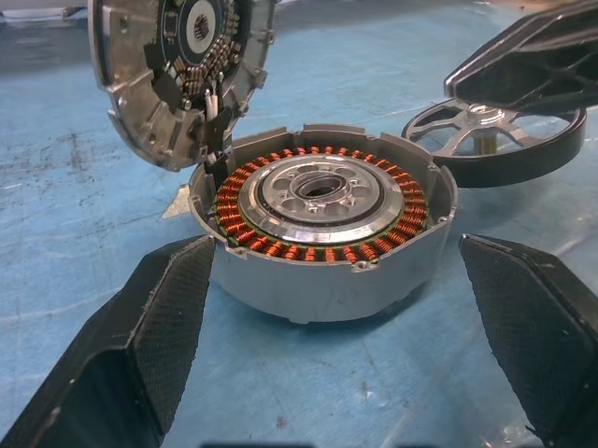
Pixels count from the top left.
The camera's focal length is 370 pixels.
Given the point at (x=125, y=197) and the point at (x=415, y=44), return the one closer to the camera.
A: the point at (x=125, y=197) B: the point at (x=415, y=44)
A
From the camera's point of view, which is nearer: the point at (x=89, y=291) or the point at (x=174, y=295)?
A: the point at (x=174, y=295) B: the point at (x=89, y=291)
A
what is distance of the point at (x=402, y=37) to the camera
A: 57.4 inches B: 31.8 inches C: 17.6 inches
C
Does the gap between the lens and the point at (x=564, y=177) exceed 5 inches?
A: Yes B: No
A
